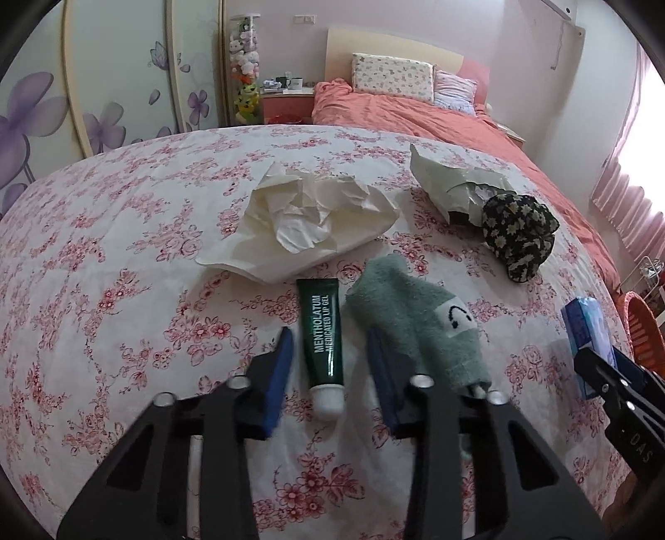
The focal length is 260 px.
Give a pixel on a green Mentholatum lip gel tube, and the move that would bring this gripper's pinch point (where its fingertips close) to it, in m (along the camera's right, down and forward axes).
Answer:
(324, 345), offset (-0.003, 0.001, -0.012)

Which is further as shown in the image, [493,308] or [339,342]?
[493,308]

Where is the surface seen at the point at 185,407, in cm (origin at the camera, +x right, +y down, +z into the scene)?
(-4.6, 4.3, 6.2)

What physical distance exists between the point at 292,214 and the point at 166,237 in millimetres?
115

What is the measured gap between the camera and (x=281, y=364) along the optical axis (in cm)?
9.2

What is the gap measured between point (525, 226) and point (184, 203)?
28.3 cm

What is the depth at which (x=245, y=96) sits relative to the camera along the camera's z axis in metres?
1.656

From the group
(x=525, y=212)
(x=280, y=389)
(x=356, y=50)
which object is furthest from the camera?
(x=356, y=50)

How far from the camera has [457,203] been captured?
6.85 inches

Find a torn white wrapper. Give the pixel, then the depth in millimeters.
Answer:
(453,187), 176 millimeters

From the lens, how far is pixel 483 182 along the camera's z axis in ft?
0.595

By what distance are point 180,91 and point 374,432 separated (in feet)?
5.952

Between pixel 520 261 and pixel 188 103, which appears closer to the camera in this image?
pixel 520 261

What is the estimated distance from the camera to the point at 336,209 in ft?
0.483

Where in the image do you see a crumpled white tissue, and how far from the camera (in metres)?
(304, 220), 0.134 metres

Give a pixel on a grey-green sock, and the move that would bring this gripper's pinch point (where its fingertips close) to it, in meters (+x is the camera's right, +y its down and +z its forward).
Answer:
(420, 324), offset (0.043, -0.009, -0.013)

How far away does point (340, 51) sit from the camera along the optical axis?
149.3 cm

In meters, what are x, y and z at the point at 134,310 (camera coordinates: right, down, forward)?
(-0.125, 0.025, 0.126)

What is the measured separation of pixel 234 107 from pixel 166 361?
2.354 m

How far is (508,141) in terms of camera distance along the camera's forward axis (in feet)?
4.499

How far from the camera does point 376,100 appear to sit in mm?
1432

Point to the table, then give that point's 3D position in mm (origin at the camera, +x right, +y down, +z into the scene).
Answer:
(125, 291), at (-142, 14, 134)
